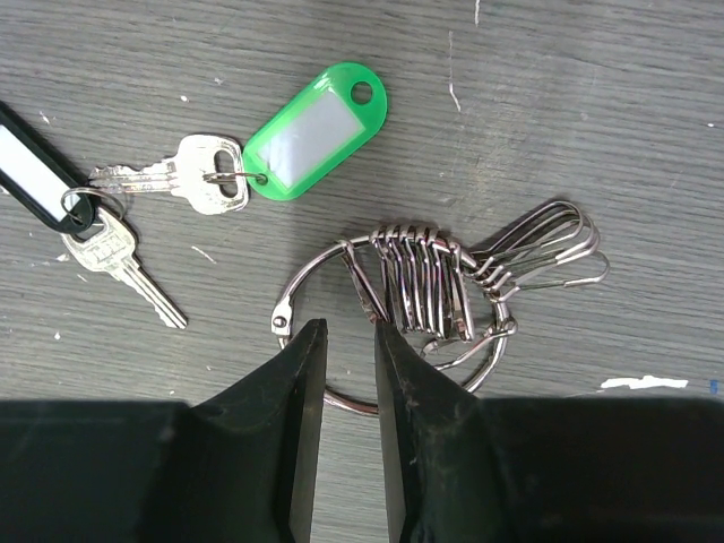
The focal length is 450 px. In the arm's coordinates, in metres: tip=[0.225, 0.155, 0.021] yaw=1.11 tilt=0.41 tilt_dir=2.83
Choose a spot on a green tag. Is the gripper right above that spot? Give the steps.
Green tag: at (325, 123)
Where the gripper would land: (352, 311)
Offset right in the image ≈ -0.007 m
Offset up in the image ≈ 0.066 m
Image right, in the arm's axes = (cos(yaw), sin(yaw)) = (cos(1.11), sin(1.11)) = (0.445, 0.896)
Image up, in the arm's axes = (-sin(yaw), cos(yaw)) = (-0.896, 0.445)
Move = offset right × image right + offset up × image up = -0.007 × (0.445, 0.896) + 0.066 × (-0.896, 0.445) = (-0.062, 0.023) m
Goal = tip + move = (0.225, 0.155) + (-0.062, 0.023) = (0.163, 0.178) m
Length of the move = √((-0.062)² + 0.023²) = 0.066 m
Lined up (within 0.02 m)? 0.066 ≥ 0.02, so no
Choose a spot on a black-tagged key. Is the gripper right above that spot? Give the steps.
Black-tagged key: at (36, 174)
Where the gripper would land: (352, 311)
Offset right in the image ≈ -0.099 m
Offset up in the image ≈ 0.050 m
Image right, in the arm's axes = (cos(yaw), sin(yaw)) = (cos(1.11), sin(1.11)) = (0.445, 0.896)
Image up, in the arm's axes = (-sin(yaw), cos(yaw)) = (-0.896, 0.445)
Move = offset right × image right + offset up × image up = -0.099 × (0.445, 0.896) + 0.050 × (-0.896, 0.445) = (-0.089, -0.066) m
Goal = tip + move = (0.225, 0.155) + (-0.089, -0.066) = (0.136, 0.089) m
Length of the move = √((-0.089)² + (-0.066)²) = 0.111 m
Lined up (within 0.02 m)? 0.111 ≥ 0.02, so no
